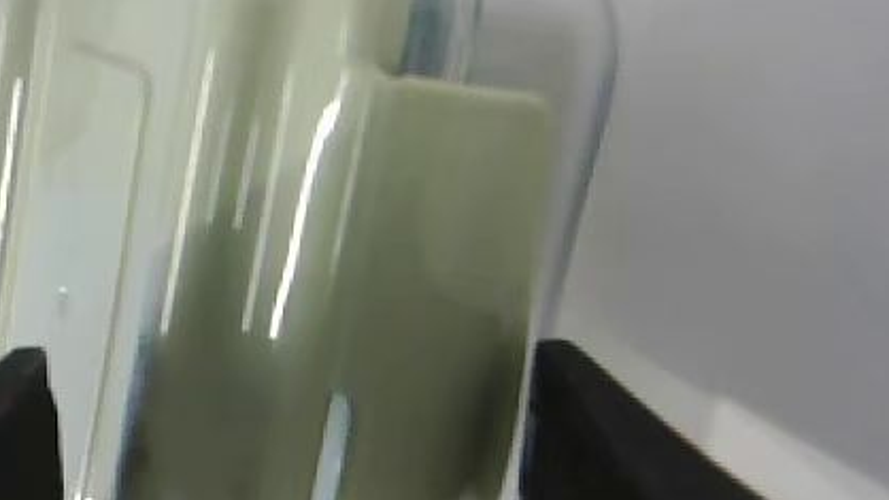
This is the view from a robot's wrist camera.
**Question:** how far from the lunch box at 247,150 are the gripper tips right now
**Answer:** ~0.033 m

